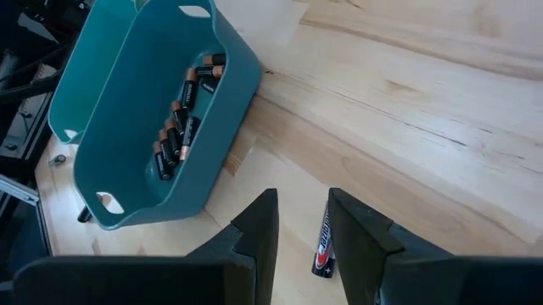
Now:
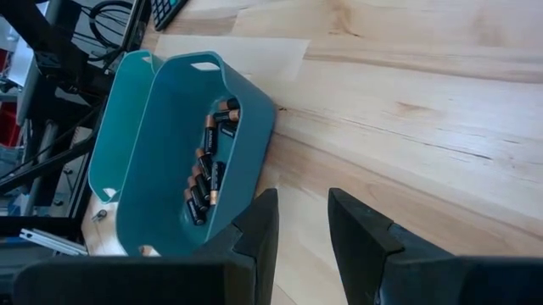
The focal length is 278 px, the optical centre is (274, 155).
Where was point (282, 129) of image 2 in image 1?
[265, 92]
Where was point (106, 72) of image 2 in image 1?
[81, 6]
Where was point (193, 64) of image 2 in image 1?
[181, 7]
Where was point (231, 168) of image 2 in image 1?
[205, 125]
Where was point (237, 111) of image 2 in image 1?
[222, 67]
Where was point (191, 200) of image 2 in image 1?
[159, 153]
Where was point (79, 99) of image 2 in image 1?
[45, 33]
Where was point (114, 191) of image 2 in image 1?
[75, 133]
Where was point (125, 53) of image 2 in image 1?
out of view
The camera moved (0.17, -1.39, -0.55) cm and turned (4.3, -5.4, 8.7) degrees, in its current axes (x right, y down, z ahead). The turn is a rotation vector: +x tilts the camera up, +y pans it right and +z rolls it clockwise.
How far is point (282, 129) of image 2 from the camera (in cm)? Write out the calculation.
Same point in image 1: (265, 92)
Lens distortion: small
Without the rotation = (265, 92) rotated by (-4.3, 5.4, -8.7) degrees = (283, 114)
Shift in y = 114 - 129 = -15 px
Pixels from centre = 114 - 155 = -41 px
Depth = (focal length * move down - pixels from centre * move ahead) / shift = (278 * (-1.39) - (-41) * (-0.55)) / (-15) = (-386.42 - 22.55) / (-15) = -408.97 / (-15) = 27.3 cm
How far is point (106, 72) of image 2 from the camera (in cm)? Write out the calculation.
Same point in image 1: (81, 6)
Lens distortion: small
Without the rotation = (81, 6) rotated by (-4.3, 5.4, -8.7) degrees = (106, 65)
Shift in y = 65 - 72 = -7 px, too small to triangulate
Depth: about 63.7 cm
